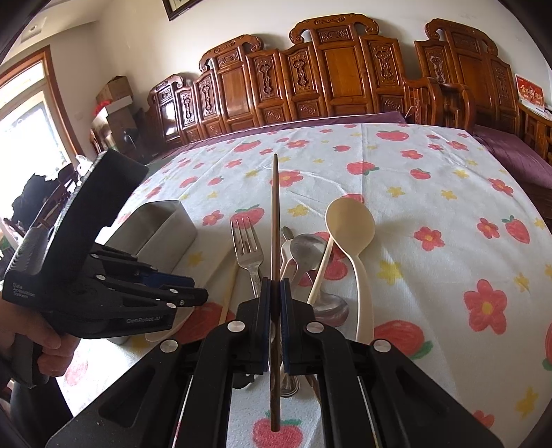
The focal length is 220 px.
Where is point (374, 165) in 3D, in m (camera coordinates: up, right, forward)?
(0.098, 0.164, 0.322)

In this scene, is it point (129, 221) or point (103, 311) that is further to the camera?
point (129, 221)

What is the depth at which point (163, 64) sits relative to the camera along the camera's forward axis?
126.5 cm

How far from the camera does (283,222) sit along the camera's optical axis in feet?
0.876

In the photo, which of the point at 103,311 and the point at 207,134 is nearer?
the point at 103,311

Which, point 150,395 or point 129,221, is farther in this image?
point 129,221

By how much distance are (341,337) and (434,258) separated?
15.9 centimetres

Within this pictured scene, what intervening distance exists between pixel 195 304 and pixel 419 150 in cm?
44.3

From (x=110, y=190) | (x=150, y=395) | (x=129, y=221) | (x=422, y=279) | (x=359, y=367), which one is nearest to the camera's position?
(x=150, y=395)

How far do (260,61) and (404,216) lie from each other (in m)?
1.336

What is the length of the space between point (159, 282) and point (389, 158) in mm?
389

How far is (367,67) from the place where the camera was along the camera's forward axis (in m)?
0.851

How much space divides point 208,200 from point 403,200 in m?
0.310

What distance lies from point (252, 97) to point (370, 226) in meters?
1.309

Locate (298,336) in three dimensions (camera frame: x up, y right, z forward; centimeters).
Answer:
(-4.3, 0.9, 7.5)

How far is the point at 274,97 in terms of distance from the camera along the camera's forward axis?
3.769 ft

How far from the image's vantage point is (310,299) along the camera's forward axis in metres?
0.161

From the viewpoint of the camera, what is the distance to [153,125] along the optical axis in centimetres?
162.5

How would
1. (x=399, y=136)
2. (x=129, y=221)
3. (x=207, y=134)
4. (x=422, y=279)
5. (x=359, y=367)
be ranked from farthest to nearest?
(x=207, y=134) > (x=399, y=136) > (x=129, y=221) > (x=422, y=279) > (x=359, y=367)

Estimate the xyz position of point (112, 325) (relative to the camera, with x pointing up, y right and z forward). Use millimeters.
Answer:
(-55, -90, 83)

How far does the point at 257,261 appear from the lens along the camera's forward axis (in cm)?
20.3

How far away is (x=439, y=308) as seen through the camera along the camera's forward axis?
128mm

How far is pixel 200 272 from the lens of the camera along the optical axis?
23.6cm
